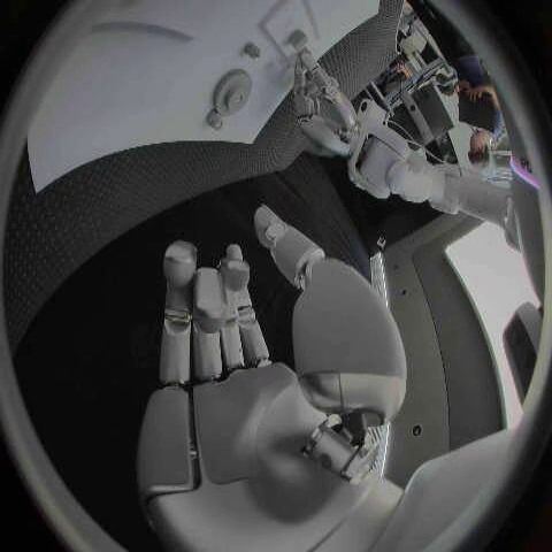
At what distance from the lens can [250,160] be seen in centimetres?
39.3

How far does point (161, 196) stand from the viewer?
0.218m

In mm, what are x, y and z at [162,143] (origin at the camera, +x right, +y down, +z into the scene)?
(-145, -140, 145)

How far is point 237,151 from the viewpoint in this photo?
30.8 centimetres

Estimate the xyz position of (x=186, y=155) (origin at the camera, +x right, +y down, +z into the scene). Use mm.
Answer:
(-139, -156, 201)

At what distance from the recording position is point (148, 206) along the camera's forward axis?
8.14 inches

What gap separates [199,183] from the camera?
291mm

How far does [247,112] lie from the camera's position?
0.697 ft

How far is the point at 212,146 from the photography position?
23.2cm

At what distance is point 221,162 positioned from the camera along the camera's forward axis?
0.297 meters

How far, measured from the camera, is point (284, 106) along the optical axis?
27.5 centimetres

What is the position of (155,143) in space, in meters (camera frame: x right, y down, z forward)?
(-0.143, -0.131, 0.131)
